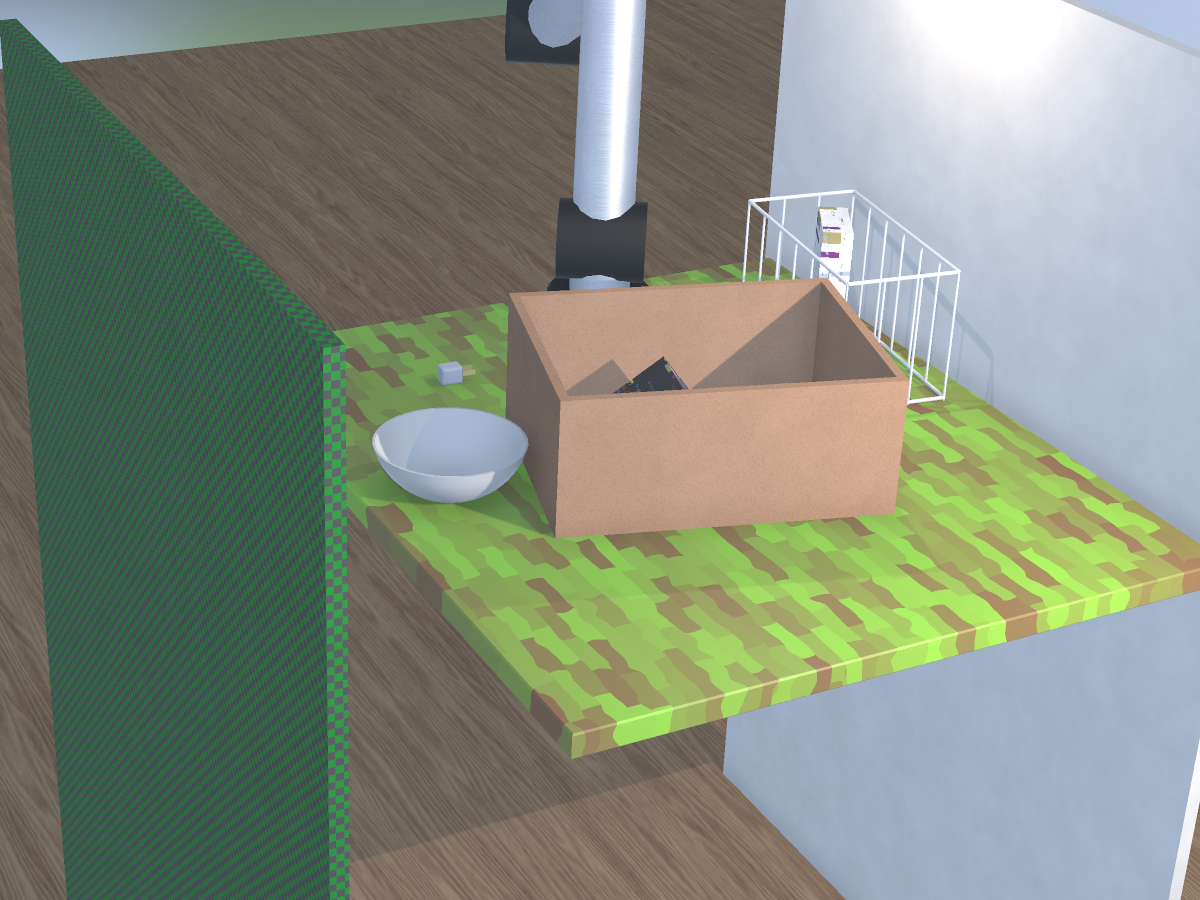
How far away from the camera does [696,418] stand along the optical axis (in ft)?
8.298

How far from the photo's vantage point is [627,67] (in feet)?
9.784

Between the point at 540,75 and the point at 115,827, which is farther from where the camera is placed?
the point at 540,75

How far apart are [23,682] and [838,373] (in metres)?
1.771

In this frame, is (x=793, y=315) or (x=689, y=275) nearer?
(x=793, y=315)

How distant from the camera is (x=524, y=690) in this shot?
229.8 centimetres

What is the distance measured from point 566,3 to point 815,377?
0.653m

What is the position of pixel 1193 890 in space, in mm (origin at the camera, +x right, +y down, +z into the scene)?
(914, 679, 3531)

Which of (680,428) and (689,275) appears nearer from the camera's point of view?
(680,428)

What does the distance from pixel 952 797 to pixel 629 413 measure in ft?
3.121

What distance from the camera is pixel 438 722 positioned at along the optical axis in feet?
12.640

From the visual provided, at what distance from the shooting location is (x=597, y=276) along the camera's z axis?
3.064 meters

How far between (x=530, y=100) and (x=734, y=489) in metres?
4.375

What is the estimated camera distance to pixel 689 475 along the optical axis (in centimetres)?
256.0

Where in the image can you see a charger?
[453,372]

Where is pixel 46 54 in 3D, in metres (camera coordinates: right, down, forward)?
(-0.616, -0.440, 2.551)

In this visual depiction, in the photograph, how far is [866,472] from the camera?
8.567ft

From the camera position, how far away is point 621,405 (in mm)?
2501
